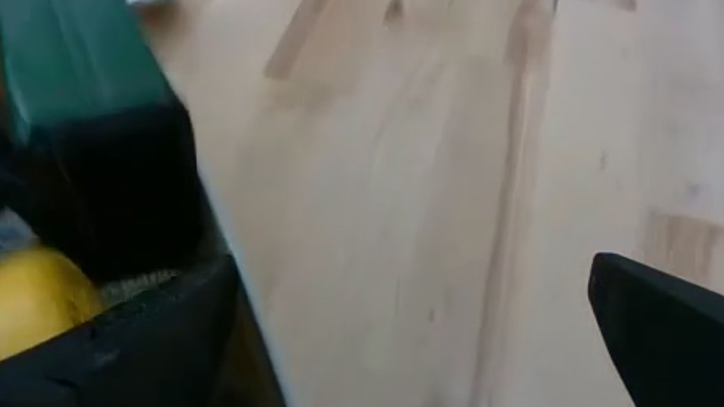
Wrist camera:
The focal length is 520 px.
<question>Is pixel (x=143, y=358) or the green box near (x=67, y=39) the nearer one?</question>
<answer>pixel (x=143, y=358)</answer>
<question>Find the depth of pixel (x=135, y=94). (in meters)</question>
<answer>approximately 0.090 m</answer>
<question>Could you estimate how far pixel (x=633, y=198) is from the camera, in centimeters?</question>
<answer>approximately 22.0 cm</answer>
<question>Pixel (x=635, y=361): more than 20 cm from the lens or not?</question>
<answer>no</answer>
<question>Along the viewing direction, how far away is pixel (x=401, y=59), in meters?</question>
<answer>approximately 0.255 m</answer>
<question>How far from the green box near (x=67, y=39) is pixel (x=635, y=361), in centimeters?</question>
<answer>approximately 11.8 cm</answer>
